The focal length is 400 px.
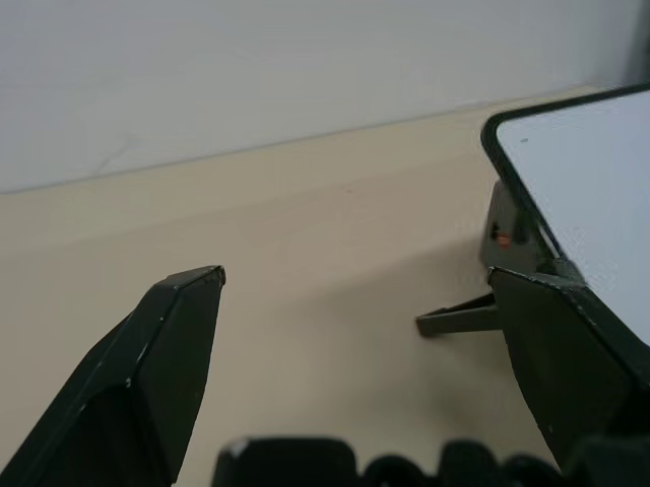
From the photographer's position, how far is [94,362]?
0.061 m

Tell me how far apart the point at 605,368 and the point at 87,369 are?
81mm

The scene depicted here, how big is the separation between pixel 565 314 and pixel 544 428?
23 millimetres

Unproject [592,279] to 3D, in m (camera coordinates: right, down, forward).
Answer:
(0.110, 0.014, 0.163)

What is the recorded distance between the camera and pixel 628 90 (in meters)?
0.216

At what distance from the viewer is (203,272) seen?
8.9 centimetres

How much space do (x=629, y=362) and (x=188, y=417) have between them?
2.93 inches

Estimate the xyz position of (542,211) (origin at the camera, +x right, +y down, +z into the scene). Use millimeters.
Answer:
(95, -15, 174)

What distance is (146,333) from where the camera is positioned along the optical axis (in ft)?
0.211

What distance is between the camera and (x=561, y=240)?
0.557ft

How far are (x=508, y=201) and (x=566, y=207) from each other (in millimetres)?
25

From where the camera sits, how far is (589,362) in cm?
6.6

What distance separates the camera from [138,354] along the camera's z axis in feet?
0.200

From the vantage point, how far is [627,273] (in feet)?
0.552

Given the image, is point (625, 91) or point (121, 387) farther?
point (625, 91)

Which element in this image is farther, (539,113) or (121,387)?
(539,113)

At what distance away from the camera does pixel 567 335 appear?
0.235 ft

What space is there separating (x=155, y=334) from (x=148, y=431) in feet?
0.050

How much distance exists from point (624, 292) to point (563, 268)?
0.036 metres

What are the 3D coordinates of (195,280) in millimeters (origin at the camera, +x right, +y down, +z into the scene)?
(-27, 7, 82)
